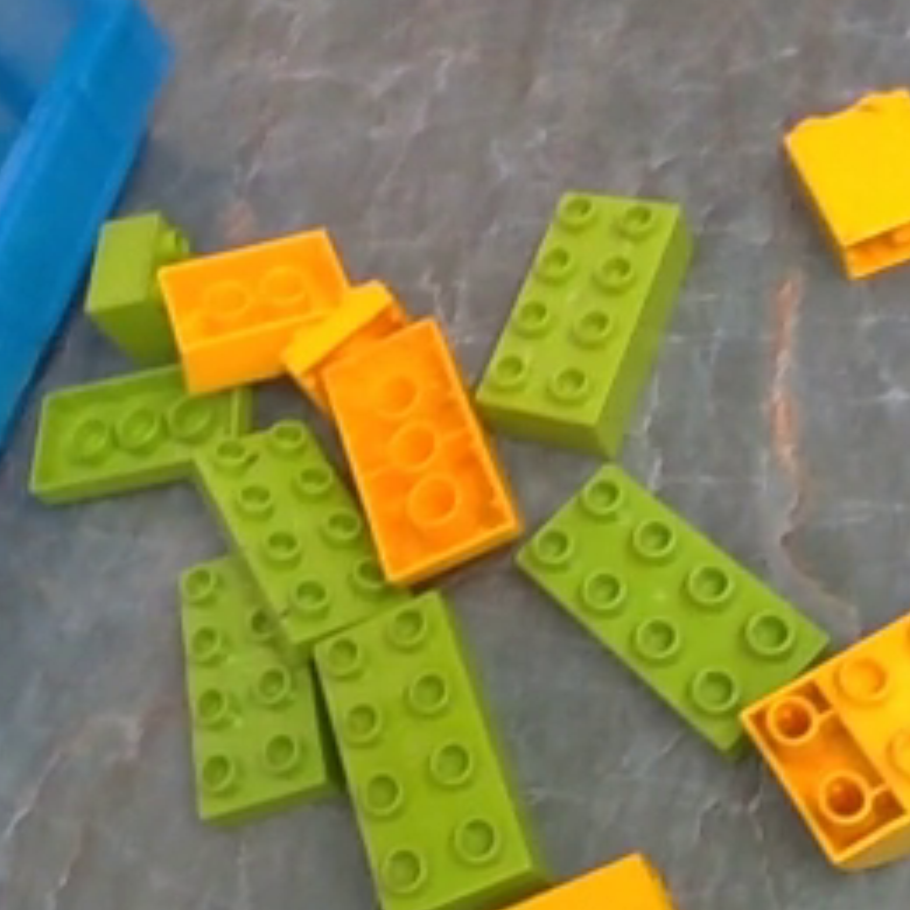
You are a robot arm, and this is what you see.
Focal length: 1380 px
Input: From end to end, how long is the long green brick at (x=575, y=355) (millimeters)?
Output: 66 millimeters
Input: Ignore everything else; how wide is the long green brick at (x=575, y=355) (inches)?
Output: 1.4 inches
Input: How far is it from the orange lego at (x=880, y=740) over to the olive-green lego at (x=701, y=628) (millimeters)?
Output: 44 millimeters
